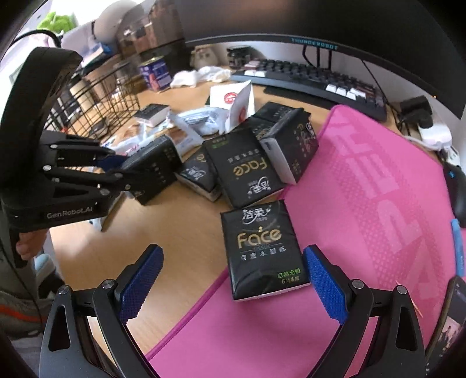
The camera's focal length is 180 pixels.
**Is the pink mat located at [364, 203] farther from the camera than the tissue pack, or is it the other way around? Reply in plain English.**
The pink mat sits farther back.

**Would a 2.5 centimetres slot accommodate the tissue pack widthwise? Answer yes or no.**
No.

